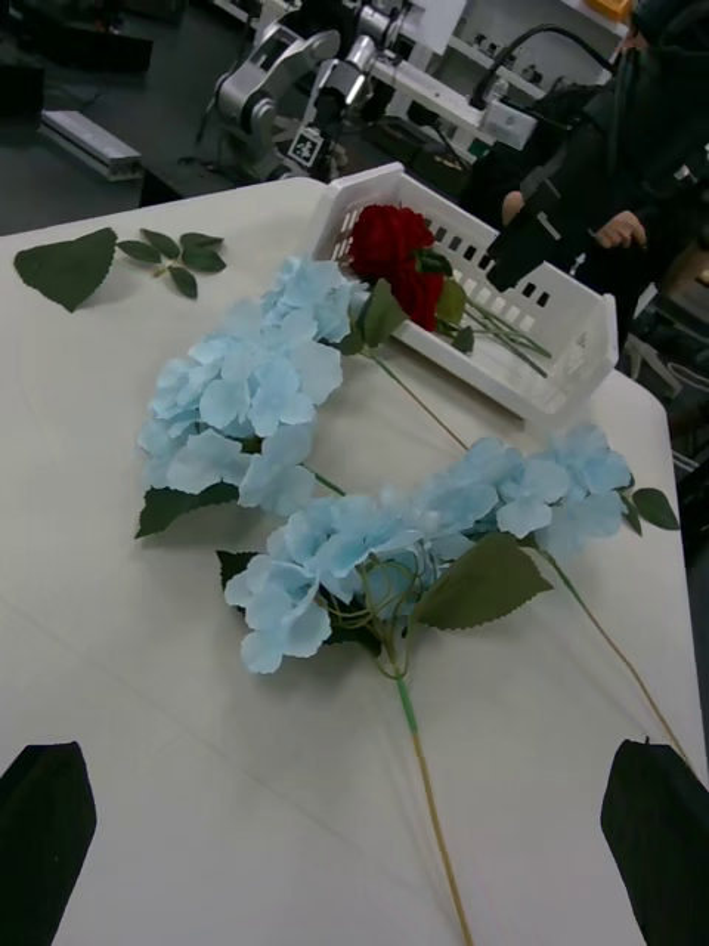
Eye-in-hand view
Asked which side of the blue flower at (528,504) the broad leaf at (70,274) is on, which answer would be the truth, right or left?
left
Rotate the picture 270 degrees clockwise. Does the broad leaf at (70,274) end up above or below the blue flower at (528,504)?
below
